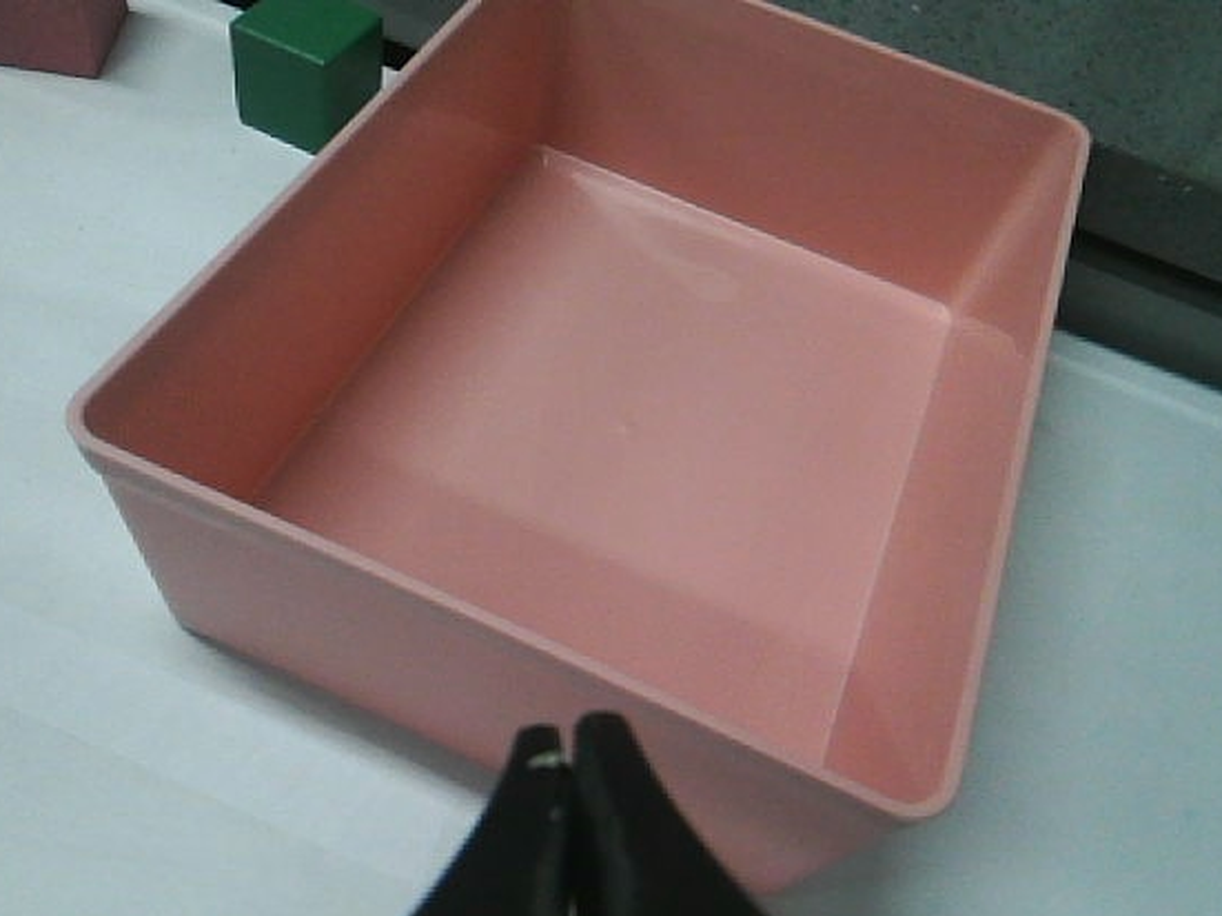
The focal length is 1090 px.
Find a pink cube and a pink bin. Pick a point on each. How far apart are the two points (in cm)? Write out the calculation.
Pink cube: pixel (36, 34), depth ≈ 49.2 cm
Pink bin: pixel (608, 389), depth ≈ 44.7 cm
Difference in the image plane ≈ 30.1 cm
Depth difference = 49.2 - 44.7 = 4.5 cm
Straight-line distance = sqrt(difference in the image plane^2 + depth difference^2) = sqrt(30.1^2 + 4.5^2) = 30.4 cm
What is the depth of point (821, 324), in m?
0.49
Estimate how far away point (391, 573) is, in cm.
26.7
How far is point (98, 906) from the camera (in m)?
0.30
